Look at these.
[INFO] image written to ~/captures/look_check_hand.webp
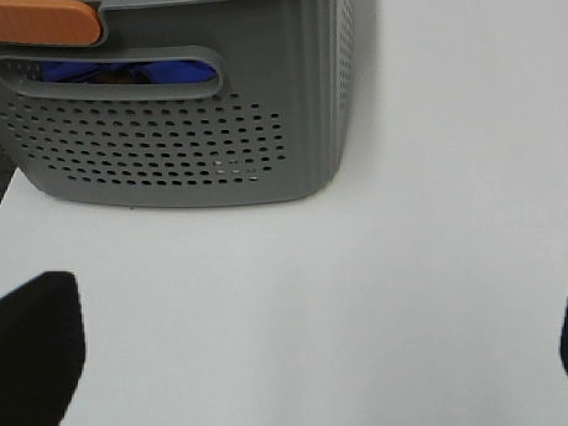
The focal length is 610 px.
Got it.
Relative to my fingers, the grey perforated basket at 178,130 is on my left.
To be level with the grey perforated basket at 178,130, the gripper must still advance 0.24 m.
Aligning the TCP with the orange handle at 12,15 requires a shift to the left.
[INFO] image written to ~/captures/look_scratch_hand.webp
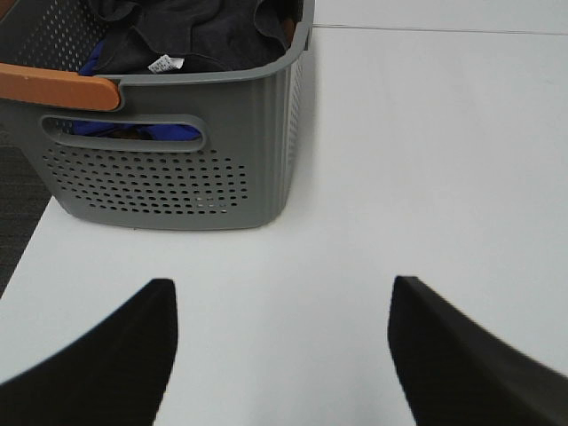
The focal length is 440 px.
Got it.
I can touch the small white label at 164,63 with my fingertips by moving 0.12 m to the left, 0.04 m up and 0.38 m forward.
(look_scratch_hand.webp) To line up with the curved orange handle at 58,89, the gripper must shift left.
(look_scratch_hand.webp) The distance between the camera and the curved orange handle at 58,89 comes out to 0.29 m.
